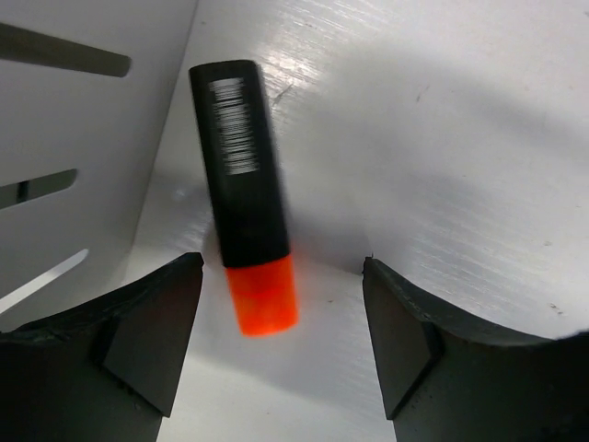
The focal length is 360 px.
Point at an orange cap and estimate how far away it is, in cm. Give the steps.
Location: (265, 295)
Opposite edges: (234, 304), (296, 291)
Span in pixels = √((296 − 234)² + (304 − 291)²) = 63 px
Actual span ≈ 2.6 cm
Distance from the camera = focal length × actual span ÷ span in pixels = 360 × 2.6 ÷ 63 = 14.9 cm
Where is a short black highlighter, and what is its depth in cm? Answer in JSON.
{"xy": [237, 166], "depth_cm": 13.0}
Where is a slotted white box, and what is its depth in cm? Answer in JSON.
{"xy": [64, 138], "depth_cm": 8.8}
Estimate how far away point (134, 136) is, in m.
0.121
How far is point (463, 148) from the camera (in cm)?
13.4
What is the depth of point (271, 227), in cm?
13.8
